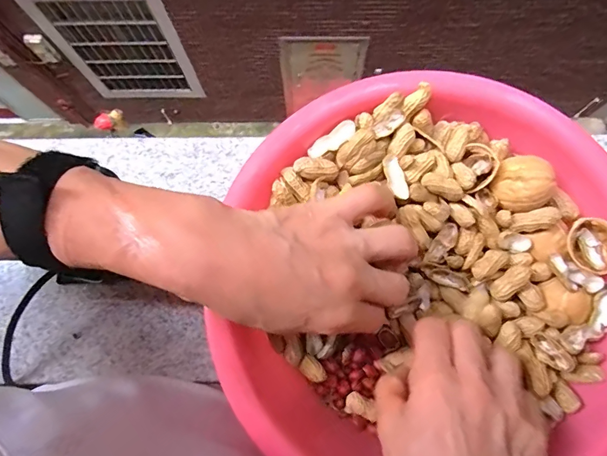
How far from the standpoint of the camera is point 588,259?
0.826 ft

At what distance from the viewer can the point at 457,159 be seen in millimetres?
267

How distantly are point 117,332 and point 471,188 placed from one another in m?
0.28

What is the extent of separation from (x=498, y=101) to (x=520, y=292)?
0.415ft

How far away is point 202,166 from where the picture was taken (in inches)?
13.40

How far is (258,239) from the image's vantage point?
0.20 metres

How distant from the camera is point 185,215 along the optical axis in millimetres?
203

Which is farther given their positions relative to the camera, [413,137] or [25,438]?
[413,137]

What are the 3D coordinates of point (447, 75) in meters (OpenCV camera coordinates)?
(0.095, -0.100, 0.266)

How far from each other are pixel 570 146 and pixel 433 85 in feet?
0.32

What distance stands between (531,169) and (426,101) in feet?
0.26

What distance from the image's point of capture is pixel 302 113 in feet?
0.85

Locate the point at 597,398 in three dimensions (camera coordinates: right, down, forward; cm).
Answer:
(17.4, 10.1, 23.3)

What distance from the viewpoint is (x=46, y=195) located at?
0.671ft

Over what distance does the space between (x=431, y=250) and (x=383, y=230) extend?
0.07 metres

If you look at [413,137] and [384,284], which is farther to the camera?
[413,137]

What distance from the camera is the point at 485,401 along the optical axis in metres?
0.20

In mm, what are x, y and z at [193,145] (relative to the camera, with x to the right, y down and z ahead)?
(-93, -70, 345)

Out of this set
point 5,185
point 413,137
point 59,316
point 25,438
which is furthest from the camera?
point 59,316

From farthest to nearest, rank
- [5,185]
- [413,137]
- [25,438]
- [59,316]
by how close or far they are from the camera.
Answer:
[59,316] → [413,137] → [5,185] → [25,438]

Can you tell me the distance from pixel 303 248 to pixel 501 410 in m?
0.13

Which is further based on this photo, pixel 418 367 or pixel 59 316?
pixel 59 316

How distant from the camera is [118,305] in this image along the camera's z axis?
0.32 meters
